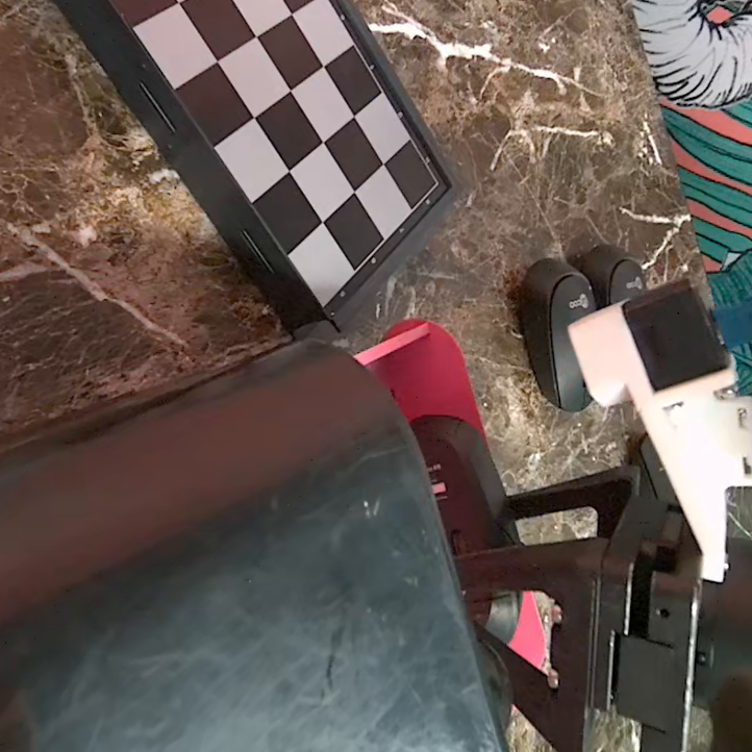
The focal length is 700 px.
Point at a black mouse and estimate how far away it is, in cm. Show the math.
Location: (549, 304)
Opposite edges: (551, 402), (561, 260)
Span in the image = √((561 − 551)² + (402 − 260)²) = 142 px
True span ≈ 8.8 cm
Depth = focal length × true span / span in the image = 700 × 8.8 / 142 = 43.4 cm
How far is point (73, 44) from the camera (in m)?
0.312
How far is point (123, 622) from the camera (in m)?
0.111
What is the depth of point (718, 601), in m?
0.211
